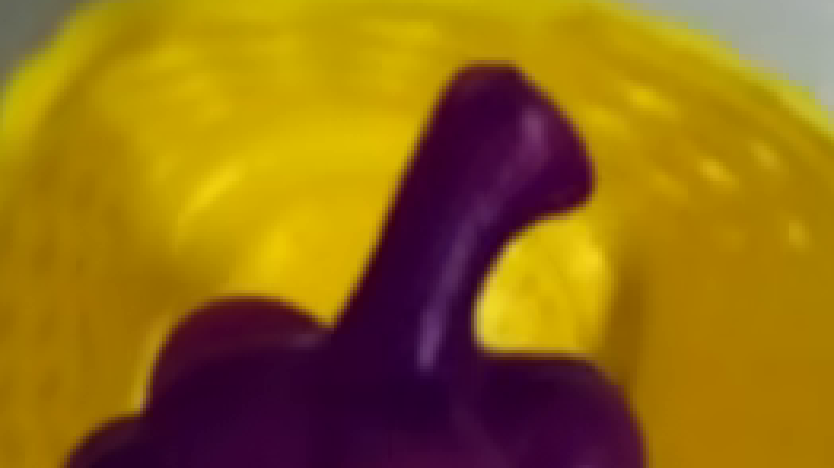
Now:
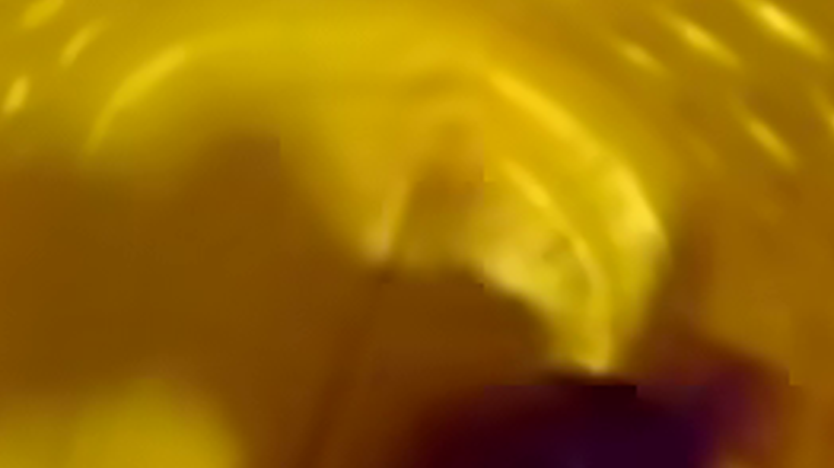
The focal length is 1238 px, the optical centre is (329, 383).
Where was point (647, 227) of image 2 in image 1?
[595, 264]
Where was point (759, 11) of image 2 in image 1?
[627, 90]
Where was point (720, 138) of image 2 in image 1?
[637, 187]
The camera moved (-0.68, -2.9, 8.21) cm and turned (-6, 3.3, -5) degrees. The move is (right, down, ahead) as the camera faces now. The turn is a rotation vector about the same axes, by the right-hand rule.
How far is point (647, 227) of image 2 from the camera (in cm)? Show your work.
Same point in image 1: (595, 264)
Lens distortion: too large to triangulate
Depth ≈ 24.2 cm
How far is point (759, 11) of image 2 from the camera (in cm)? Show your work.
Same point in image 1: (627, 90)
Lens distortion: too large to triangulate
Depth ≈ 16.3 cm
